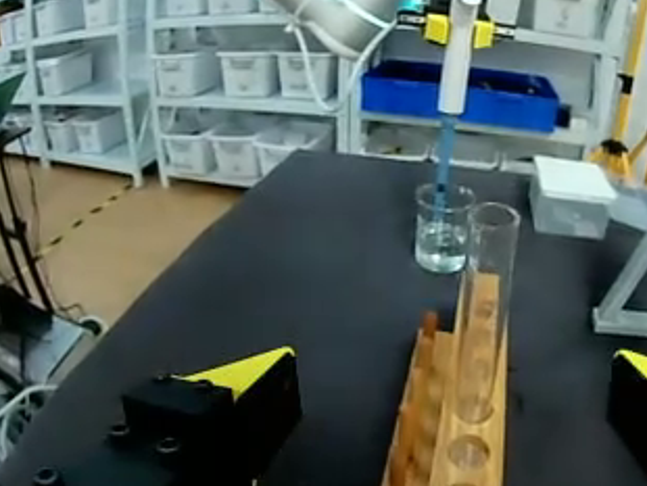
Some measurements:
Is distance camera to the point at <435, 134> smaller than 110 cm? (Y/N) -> N
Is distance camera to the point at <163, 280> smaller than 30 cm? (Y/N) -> N
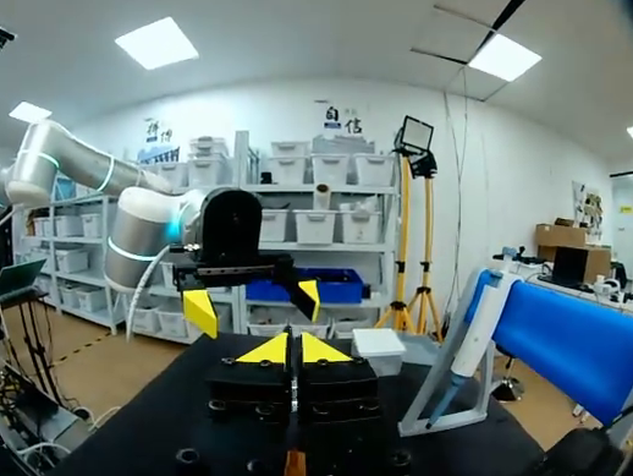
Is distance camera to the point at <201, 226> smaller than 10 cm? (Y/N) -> N
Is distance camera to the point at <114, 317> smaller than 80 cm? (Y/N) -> N
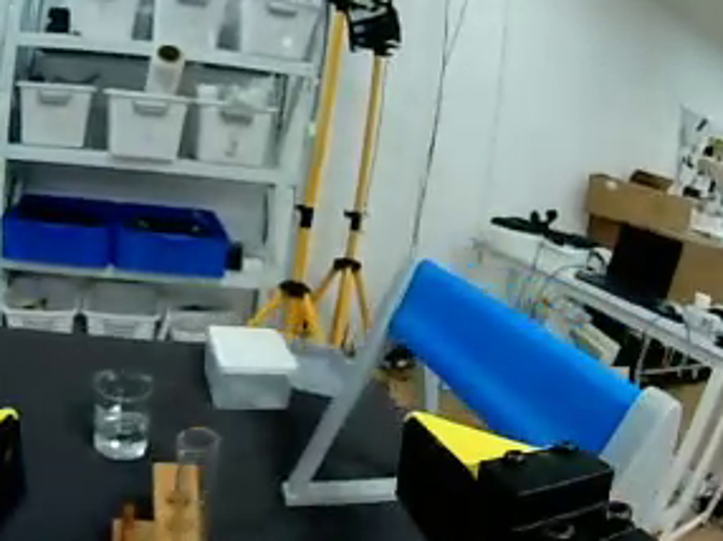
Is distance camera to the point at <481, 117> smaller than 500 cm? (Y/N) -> Y
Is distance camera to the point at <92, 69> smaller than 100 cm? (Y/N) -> N
